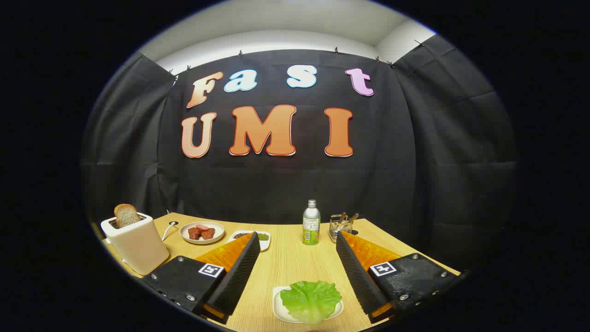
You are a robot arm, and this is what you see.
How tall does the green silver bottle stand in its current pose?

197 mm.

